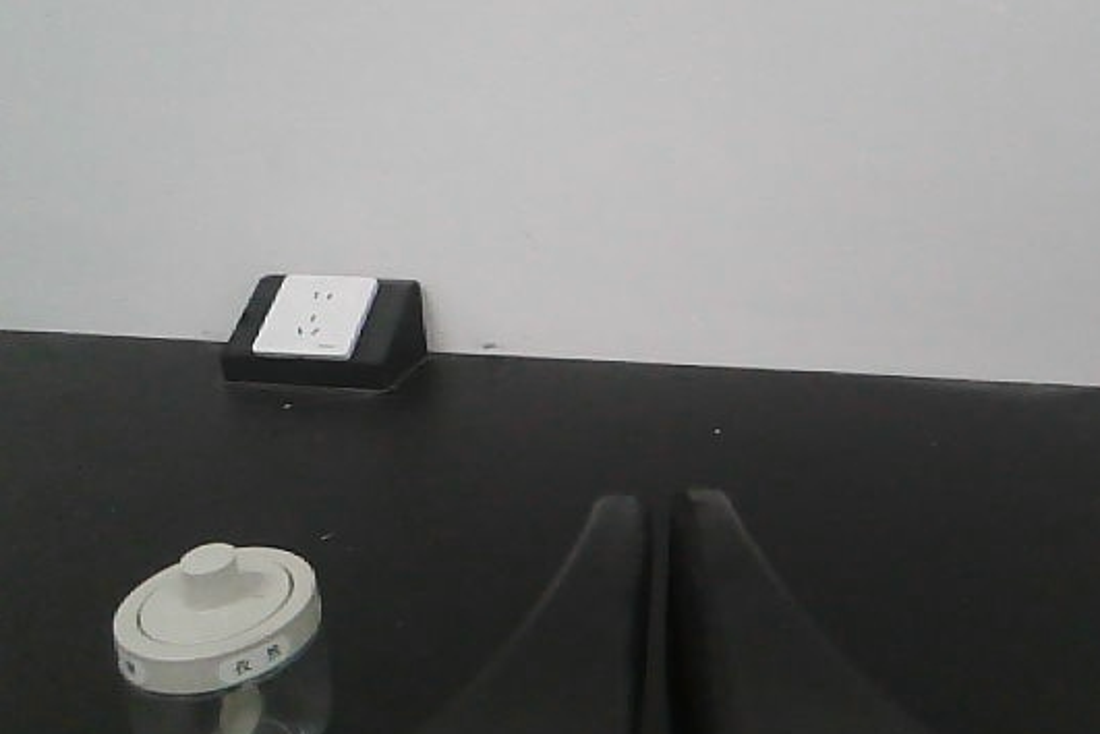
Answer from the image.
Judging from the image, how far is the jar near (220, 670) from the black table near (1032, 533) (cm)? Around 46.7 centimeters
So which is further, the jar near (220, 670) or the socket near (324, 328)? The socket
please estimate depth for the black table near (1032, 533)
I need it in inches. Around 25.2 inches
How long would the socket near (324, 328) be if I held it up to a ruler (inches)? Around 6.3 inches
